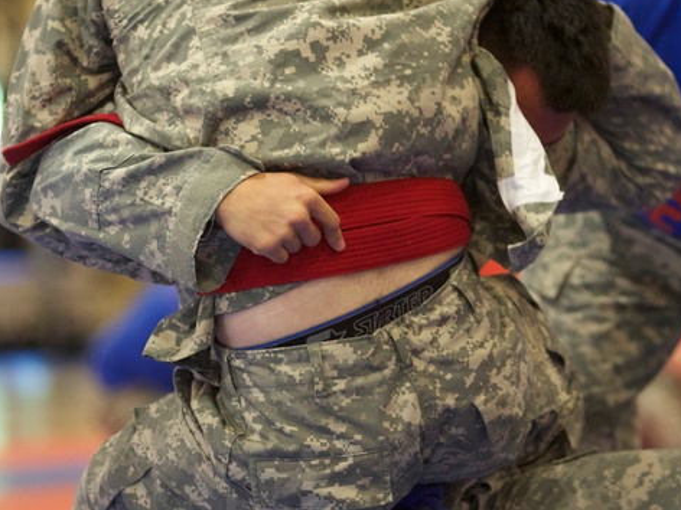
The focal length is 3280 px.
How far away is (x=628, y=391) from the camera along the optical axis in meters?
5.93

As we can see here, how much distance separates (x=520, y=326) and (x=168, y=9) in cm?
63

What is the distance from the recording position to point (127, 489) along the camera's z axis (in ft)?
13.0

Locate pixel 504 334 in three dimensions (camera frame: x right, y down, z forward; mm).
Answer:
(199, 98, 3984)

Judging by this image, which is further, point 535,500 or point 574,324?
point 574,324

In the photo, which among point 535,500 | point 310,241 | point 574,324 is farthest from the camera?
point 574,324

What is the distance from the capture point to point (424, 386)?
3777 mm

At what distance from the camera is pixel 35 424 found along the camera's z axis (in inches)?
682

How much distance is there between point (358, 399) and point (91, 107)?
566 mm

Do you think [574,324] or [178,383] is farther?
[574,324]

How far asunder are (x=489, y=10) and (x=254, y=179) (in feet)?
2.07

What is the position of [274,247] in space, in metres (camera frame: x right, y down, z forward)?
(-0.07, -0.01, 3.58)

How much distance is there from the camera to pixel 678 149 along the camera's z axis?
4.51 m

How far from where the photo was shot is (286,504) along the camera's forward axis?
12.2 ft

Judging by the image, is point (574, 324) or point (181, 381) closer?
point (181, 381)

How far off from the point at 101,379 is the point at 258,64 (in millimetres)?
7701

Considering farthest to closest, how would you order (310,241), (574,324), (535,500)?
1. (574,324)
2. (535,500)
3. (310,241)

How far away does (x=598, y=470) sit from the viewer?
169 inches

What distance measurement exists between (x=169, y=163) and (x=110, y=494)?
51cm

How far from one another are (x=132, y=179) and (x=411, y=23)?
387 mm

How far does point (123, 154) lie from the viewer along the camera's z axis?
12.3 ft

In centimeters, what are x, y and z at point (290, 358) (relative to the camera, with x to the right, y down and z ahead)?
(-6, 12, 373)

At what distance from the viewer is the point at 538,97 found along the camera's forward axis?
411cm
